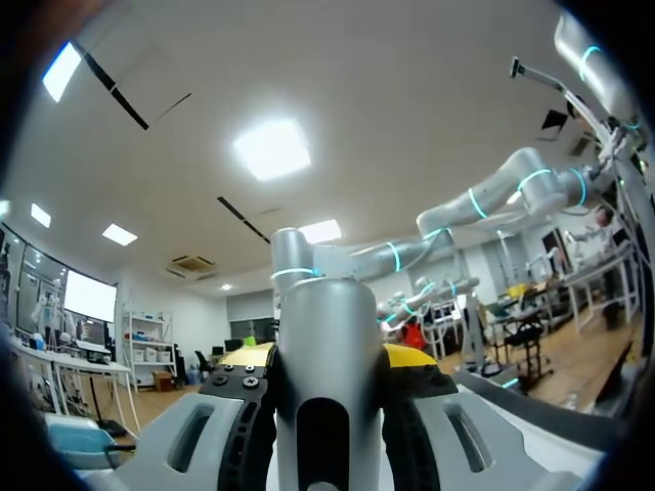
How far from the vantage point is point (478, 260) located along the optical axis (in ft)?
16.119

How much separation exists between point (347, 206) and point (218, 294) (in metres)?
4.399

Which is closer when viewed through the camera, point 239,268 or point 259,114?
point 259,114

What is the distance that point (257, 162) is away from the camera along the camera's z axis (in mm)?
1875

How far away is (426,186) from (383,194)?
63.4 centimetres

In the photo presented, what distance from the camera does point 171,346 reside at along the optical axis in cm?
343.0

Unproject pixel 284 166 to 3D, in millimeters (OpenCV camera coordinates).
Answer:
(-486, -870, 2004)

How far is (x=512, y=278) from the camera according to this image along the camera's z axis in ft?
11.573

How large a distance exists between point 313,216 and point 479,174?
254.6 cm

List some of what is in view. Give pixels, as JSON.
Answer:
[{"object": "probe", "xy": [329, 348]}]

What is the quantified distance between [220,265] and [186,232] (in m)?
1.287

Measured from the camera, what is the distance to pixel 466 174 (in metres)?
2.480

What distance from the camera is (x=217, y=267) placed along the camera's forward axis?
396.5cm

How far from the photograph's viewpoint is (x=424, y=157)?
219.5 centimetres

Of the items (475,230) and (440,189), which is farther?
(475,230)

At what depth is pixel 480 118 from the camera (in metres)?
1.596

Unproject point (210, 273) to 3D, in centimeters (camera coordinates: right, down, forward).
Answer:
(-264.3, 43.9, 414.3)

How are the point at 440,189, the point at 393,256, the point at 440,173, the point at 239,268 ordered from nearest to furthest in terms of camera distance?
the point at 393,256, the point at 440,173, the point at 440,189, the point at 239,268
